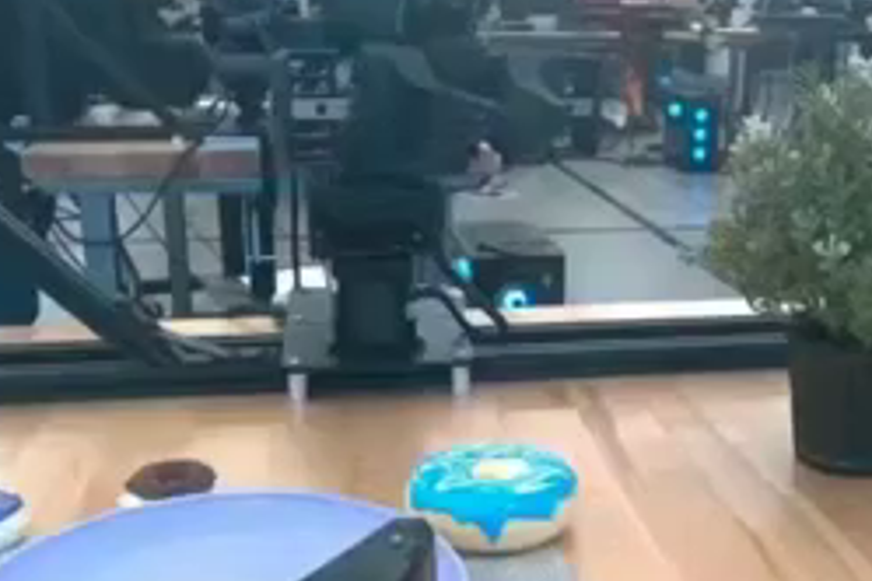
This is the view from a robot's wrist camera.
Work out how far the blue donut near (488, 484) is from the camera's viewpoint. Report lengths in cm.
54.9 cm.

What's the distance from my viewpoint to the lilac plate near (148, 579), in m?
0.505 m.

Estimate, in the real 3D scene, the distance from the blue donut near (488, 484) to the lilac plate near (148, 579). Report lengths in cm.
16.0 cm.

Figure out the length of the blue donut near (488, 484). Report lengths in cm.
8.0 cm.

